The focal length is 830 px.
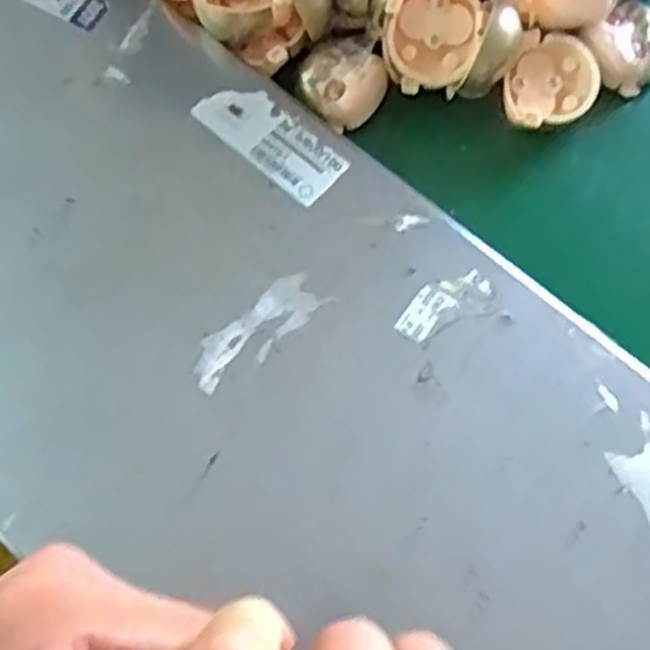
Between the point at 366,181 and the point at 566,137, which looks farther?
the point at 566,137

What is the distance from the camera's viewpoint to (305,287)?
384 millimetres

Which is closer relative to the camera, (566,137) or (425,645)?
(425,645)

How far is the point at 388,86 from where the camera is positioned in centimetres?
44.3

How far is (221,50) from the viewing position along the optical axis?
44.2cm

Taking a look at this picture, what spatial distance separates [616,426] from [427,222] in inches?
4.99

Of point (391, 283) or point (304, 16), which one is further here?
point (304, 16)

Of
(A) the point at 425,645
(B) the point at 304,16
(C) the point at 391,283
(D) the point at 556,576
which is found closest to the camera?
(A) the point at 425,645

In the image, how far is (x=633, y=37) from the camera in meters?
0.437

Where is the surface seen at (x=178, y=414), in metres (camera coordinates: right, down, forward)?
(-0.064, 0.040, 0.365)

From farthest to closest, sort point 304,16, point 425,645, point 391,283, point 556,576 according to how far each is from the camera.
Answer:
1. point 304,16
2. point 391,283
3. point 556,576
4. point 425,645

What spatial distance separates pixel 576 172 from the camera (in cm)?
44.2

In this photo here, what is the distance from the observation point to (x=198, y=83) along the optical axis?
0.428 meters

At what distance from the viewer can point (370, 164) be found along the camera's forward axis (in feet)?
1.341

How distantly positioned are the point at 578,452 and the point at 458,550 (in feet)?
0.220

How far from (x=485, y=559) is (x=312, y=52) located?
0.877 feet

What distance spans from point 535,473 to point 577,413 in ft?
0.108

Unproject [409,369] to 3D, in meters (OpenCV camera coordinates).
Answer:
(0.038, 0.020, 0.371)

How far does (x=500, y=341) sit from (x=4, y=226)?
241mm

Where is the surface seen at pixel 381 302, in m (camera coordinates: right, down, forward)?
(0.026, -0.010, 0.381)

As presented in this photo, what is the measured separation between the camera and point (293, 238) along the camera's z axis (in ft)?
1.294

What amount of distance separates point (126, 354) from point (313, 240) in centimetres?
10.1

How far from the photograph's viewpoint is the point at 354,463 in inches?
14.16
